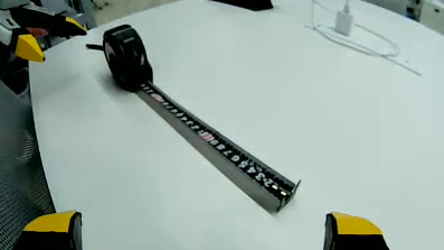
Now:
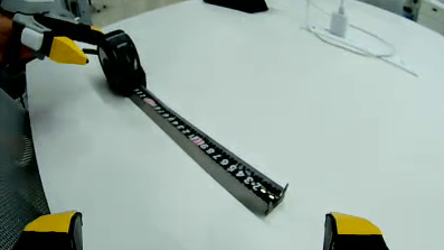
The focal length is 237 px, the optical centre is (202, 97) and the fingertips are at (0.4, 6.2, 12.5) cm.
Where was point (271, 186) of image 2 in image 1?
[283, 183]
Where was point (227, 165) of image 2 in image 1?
[238, 161]
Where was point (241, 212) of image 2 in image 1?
[251, 209]
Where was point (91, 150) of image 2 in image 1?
[94, 147]
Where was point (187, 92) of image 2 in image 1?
[194, 88]
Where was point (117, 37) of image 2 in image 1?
[124, 32]
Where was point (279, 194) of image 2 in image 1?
[291, 190]
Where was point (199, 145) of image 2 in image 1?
[209, 141]
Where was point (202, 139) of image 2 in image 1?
[212, 135]
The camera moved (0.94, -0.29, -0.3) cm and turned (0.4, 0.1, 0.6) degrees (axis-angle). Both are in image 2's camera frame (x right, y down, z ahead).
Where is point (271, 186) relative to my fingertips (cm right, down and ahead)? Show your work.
Same point in image 1: (283, 183)
Lens distortion: too large to triangulate
Depth by eye ≈ 18.4 cm
Right of the camera ≈ 5.8 cm
Down from the camera ≈ 7.5 cm
Offset = (right, down, depth) - fingertips = (5.8, 7.5, 18.4) - (0.4, 6.2, 12.5) = (5.4, 1.3, 5.9) cm
If I closed now, would that point be between the fingertips? no
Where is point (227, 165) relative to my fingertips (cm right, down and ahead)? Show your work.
Same point in image 1: (238, 161)
Lens distortion: small
Corrected for the turn = (238, 161) rotated by (-0.4, -0.1, -0.6) degrees = (238, 162)
Shift in x = 238 - 227 = 11 px
Pixels from centre = 238 - 202 = 36 px
Depth = (focal length * move right - pixels from centre * move ahead) / shift = (237 * 0.94 - 36 * (-0.3)) / 11 = (222.78 - (-10.8)) / 11 = 233.58 / 11 = 21.2 cm
Right of the camera = (x - centre x) * depth / focal length = (227 - 202) * 21.2 / 237 = 2.2 cm
Down from the camera = (y - centre y) * depth / focal length = (165 - 97) * 21.2 / 237 = 6.1 cm
Offset = (right, down, depth) - fingertips = (2.2, 6.1, 21.2) - (0.4, 6.2, 12.5) = (1.8, -0.1, 8.7) cm
If I closed now, would that point be between the fingertips? no
